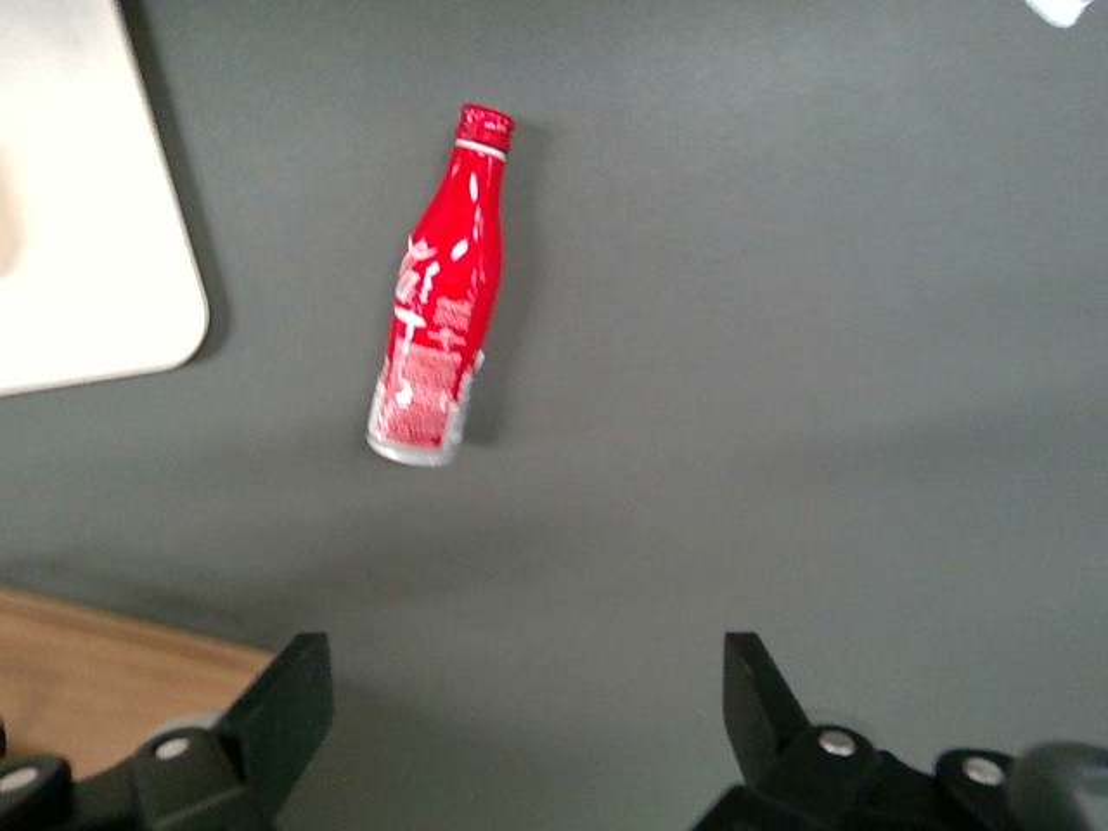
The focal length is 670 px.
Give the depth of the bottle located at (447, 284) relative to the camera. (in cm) Somewhere near 33.0 cm.
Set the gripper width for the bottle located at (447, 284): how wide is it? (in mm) Just about 50 mm.
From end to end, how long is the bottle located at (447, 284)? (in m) Roughly 0.184 m at its longest.
